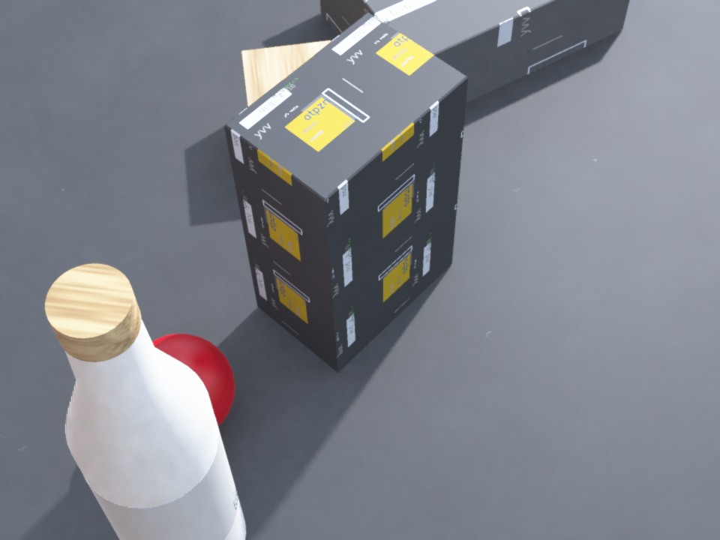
The z-distance from the camera to the spot at <70, 188> is 0.709 m.
The estimated depth of the box @ <350, 186> from the camera is 0.511 m.
The z-distance from the camera to the bottle @ <139, 418> is 0.434 m.
The spot at <263, 88> lies at roughly 0.678 m from the camera.
